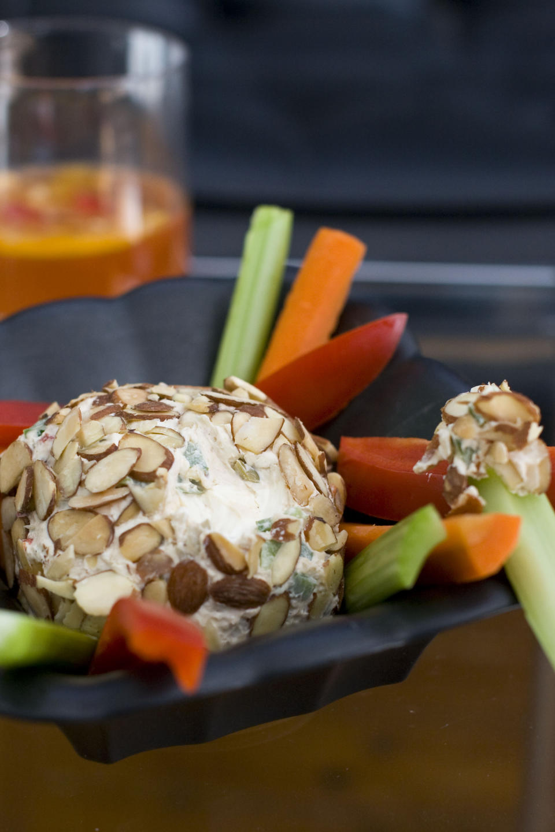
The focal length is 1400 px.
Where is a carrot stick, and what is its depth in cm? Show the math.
Location: (456, 550)
Edge pixels: (346, 546), (514, 546)
Size in the image = 514 - 346 = 168 px
True size ≈ 4.5 cm
Depth = focal length * true size / size in the image = 1400 * 4.5 / 168 = 37.5 cm
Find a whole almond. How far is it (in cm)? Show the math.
Location: (187, 586)
Edge pixels: (185, 614), (189, 561)
Size in the image = sqrt((189 - 185)^2 + (614 - 561)^2) = 53 px
True size ≈ 1.6 cm
Depth = focal length * true size / size in the image = 1400 * 1.6 / 53 = 42.3 cm
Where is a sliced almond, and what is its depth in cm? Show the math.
Location: (81, 531)
Edge pixels: (48, 524), (111, 537)
Size in the image = sqrt((111 - 48)^2 + (537 - 524)^2) = 64 px
True size ≈ 1.9 cm
Depth = focal length * true size / size in the image = 1400 * 1.9 / 64 = 41.6 cm
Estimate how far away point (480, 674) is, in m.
0.490
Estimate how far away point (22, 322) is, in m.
0.557
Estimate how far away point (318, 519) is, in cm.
43.7
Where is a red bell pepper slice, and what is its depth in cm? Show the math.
Location: (335, 370)
Edge pixels: (280, 405), (405, 323)
Size in the image = sqrt((405 - 280)^2 + (405 - 323)^2) = 149 px
True size ≈ 5.6 cm
Depth = focal length * true size / size in the image = 1400 * 5.6 / 149 = 52.6 cm
